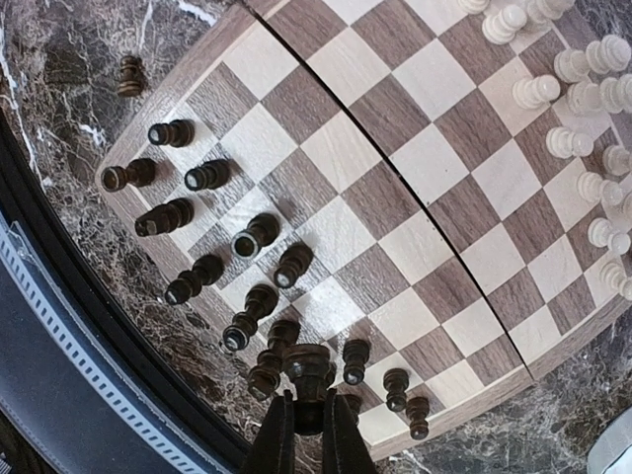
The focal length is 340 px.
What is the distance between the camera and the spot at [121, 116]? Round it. 20 cm
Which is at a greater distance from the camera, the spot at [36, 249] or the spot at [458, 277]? The spot at [36, 249]
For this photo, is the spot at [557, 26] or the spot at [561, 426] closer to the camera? The spot at [557, 26]
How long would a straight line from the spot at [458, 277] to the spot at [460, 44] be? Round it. 12 cm
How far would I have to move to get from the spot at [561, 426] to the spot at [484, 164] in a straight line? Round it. 26 cm
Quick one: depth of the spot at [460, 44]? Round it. 13 cm
